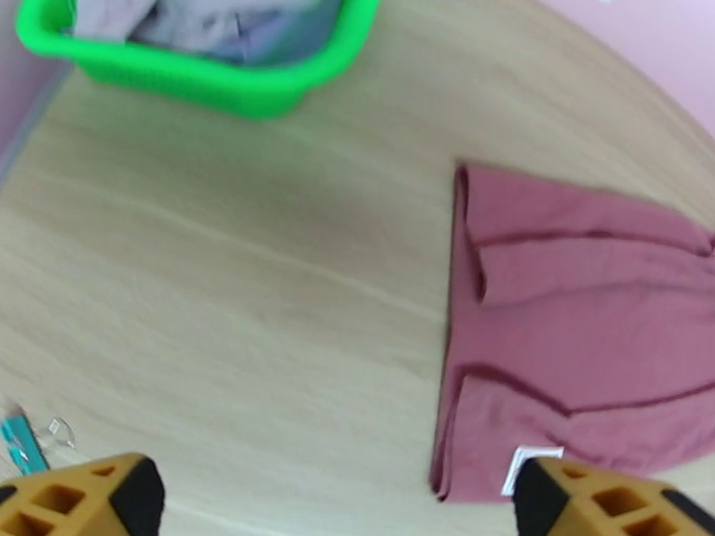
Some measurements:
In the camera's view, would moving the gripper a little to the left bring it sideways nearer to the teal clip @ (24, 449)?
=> yes
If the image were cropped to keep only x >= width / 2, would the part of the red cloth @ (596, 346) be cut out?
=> no
